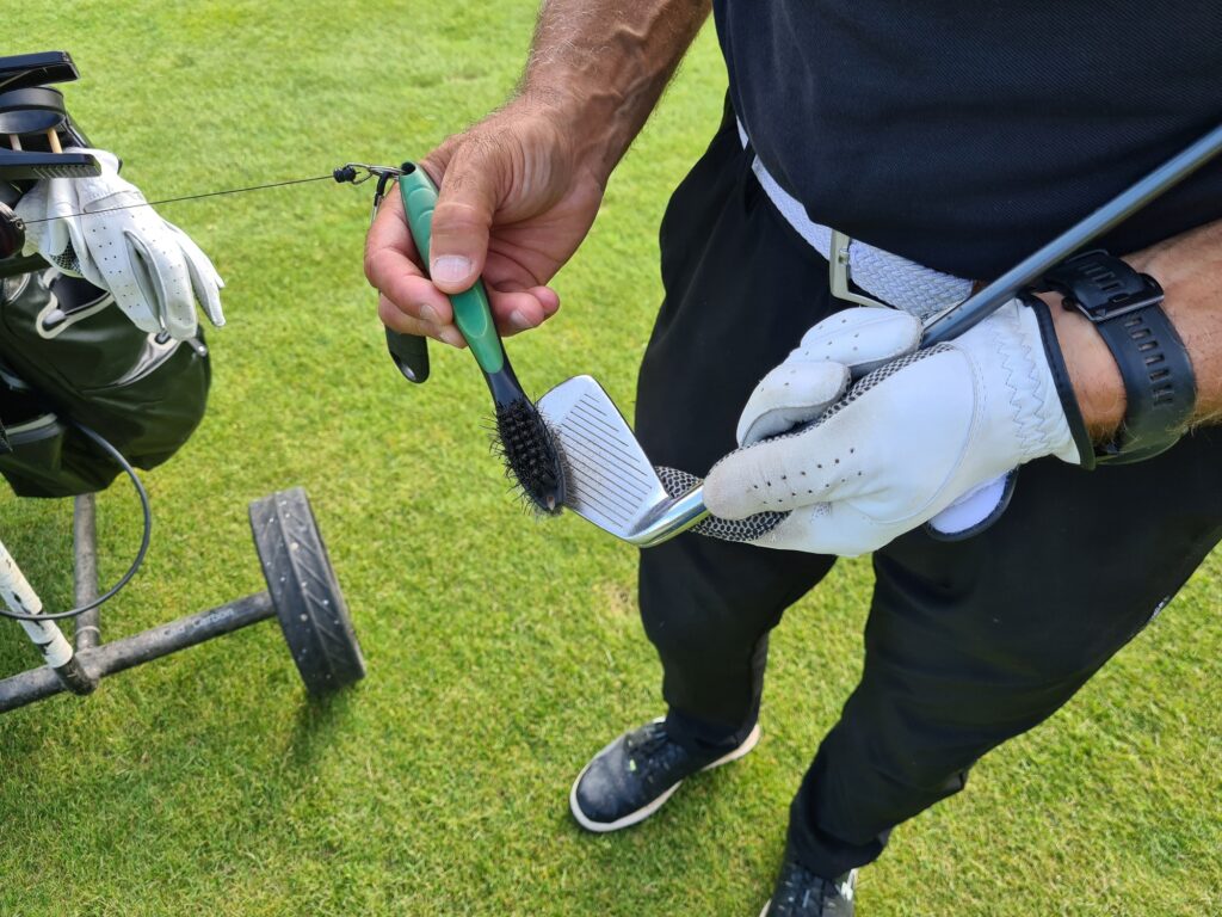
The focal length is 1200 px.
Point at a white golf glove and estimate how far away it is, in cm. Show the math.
Position in the image: (892, 428)
Edge pixels: (704, 494), (1049, 373)
Size in the image = √((1049 − 704)² + (494 − 373)²) = 366 px
Real size ≈ 15.2 cm
Depth = focal length × real size ÷ size in the image = 1200 × 15.2 ÷ 366 = 49.8 cm
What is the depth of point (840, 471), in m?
0.500
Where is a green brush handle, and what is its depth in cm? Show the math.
Position in the image: (467, 300)
Edge pixels: (403, 162), (499, 370)
Size in the image = √((499 − 403)² + (370 − 162)²) = 229 px
Real size ≈ 11.2 cm
Depth = focal length × real size ÷ size in the image = 1200 × 11.2 ÷ 229 = 58.7 cm
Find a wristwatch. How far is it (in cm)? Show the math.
Position in the image: (1133, 351)
Edge pixels: (1093, 251), (1167, 447)
Size in the image = √((1167 − 1093)² + (447 − 251)²) = 210 px
Real size ≈ 8.1 cm
Depth = focal length × real size ÷ size in the image = 1200 × 8.1 ÷ 210 = 46.3 cm
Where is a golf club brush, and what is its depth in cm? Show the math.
Position in the image: (494, 363)
Edge pixels: (403, 165), (555, 512)
Size in the image = √((555 − 403)² + (512 − 165)²) = 379 px
Real size ≈ 18.5 cm
Depth = focal length × real size ÷ size in the image = 1200 × 18.5 ÷ 379 = 58.6 cm
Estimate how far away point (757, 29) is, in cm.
56.8
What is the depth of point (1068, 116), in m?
0.478
